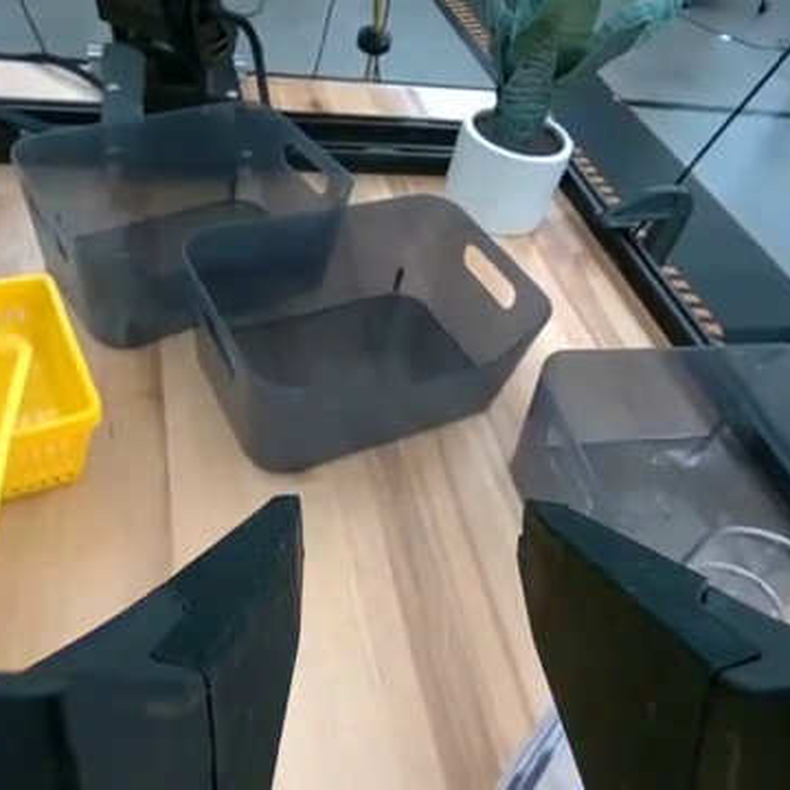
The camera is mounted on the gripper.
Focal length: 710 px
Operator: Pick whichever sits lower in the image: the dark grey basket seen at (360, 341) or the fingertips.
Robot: The fingertips.
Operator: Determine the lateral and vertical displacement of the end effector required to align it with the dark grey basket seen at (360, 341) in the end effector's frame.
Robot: 0.7 centimetres left / 8.2 centimetres down.
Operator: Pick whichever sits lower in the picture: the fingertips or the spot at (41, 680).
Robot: The spot at (41, 680).
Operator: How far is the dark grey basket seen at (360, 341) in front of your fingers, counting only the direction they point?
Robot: 38.6 centimetres.
